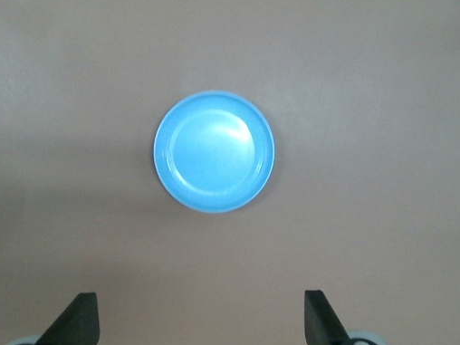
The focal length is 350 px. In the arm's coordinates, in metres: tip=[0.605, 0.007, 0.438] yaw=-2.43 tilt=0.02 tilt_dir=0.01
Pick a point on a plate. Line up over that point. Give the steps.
Plate: pixel (214, 140)
Going straight down, the gripper lands at: (220, 179)
Offset right in the picture ≈ -0.010 m
Offset up in the picture ≈ 0.064 m
Picture right, in the arm's axes = (cos(yaw), sin(yaw)) = (cos(-2.43), sin(-2.43)) = (-0.757, -0.653)
Picture up, in the arm's axes = (-sin(yaw), cos(yaw)) = (0.653, -0.757)
Move = offset right × picture right + offset up × picture up = -0.010 × (-0.757, -0.653) + 0.064 × (0.653, -0.757) = (0.049, -0.042) m
Goal = tip + move = (0.605, 0.007) + (0.049, -0.042) = (0.654, -0.035) m
Distance to move = √(0.049² + (-0.042)²) = 0.065 m
Lined up already (within 0.02 m)? 0.065 ≥ 0.02, so no
